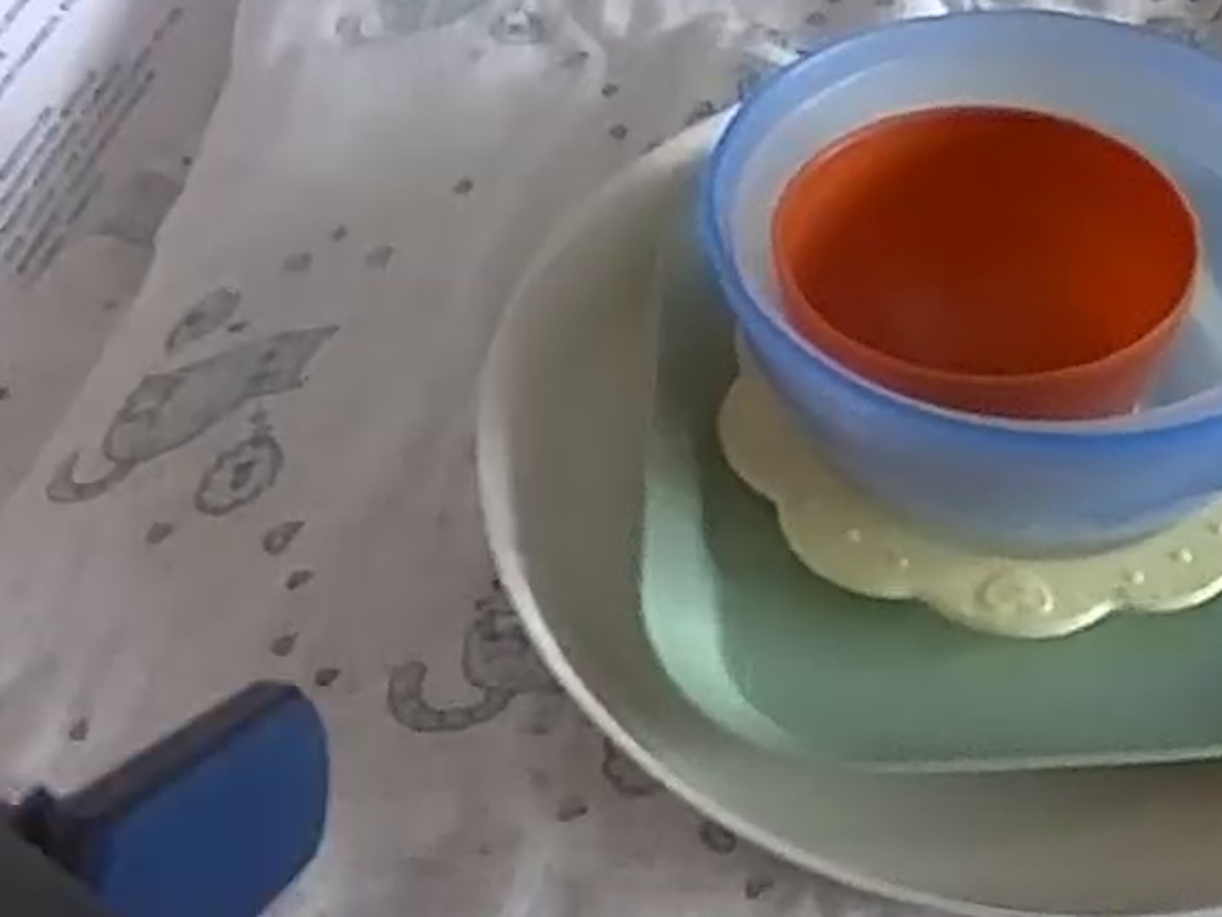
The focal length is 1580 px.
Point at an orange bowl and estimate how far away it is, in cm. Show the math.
Location: (987, 274)
Edges: (772, 228), (1195, 291)
Apparent size = √((1195 − 772)² + (291 − 228)²) = 428 px
True size ≈ 6.5 cm
Distance from the camera = focal length × true size ÷ apparent size = 1580 × 6.5 ÷ 428 = 24.0 cm
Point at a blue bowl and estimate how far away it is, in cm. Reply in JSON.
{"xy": [977, 443], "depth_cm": 20.7}
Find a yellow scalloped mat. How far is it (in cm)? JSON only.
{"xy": [1019, 591], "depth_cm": 22.8}
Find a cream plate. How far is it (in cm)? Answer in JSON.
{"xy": [1019, 846], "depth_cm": 20.1}
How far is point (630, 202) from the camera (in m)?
0.29
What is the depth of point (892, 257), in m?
0.25
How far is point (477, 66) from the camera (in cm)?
35.0
